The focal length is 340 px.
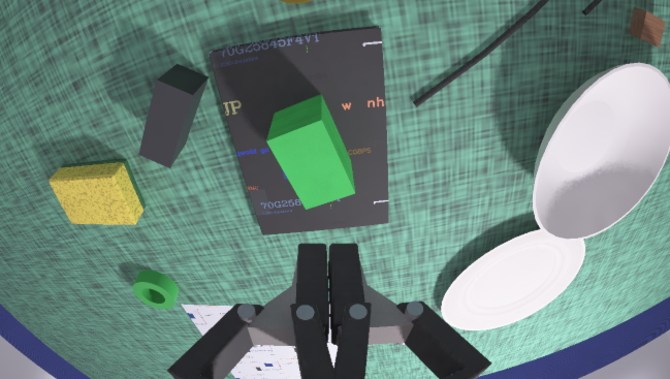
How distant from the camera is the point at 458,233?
33.2 cm

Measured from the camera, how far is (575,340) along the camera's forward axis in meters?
0.57

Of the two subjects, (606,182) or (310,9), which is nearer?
(310,9)

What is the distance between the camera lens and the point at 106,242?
0.33 m

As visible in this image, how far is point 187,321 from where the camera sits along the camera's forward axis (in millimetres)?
426

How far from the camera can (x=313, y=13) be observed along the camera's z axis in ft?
0.66

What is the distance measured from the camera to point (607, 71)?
0.18 m

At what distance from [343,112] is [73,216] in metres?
0.28

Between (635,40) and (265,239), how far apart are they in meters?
0.41

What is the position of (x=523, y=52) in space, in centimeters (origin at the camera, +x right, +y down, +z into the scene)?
(14.8, -10.4, 21.9)

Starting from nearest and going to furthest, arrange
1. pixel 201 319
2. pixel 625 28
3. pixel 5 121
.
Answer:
pixel 625 28
pixel 5 121
pixel 201 319

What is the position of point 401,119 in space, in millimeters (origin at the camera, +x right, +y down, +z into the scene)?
(51, -54, 253)

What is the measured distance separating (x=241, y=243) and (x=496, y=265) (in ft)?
0.95

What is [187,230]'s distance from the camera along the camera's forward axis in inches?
12.46

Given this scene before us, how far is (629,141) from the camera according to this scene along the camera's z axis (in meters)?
0.26

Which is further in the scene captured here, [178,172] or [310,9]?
[178,172]

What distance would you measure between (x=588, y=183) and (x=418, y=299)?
0.24m

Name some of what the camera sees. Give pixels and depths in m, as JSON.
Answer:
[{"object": "bowl", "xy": [603, 151], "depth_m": 0.271}, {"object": "sponge", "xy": [98, 192], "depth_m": 0.249}, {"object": "block", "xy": [312, 152], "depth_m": 0.207}, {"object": "book", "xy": [291, 82], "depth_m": 0.222}]
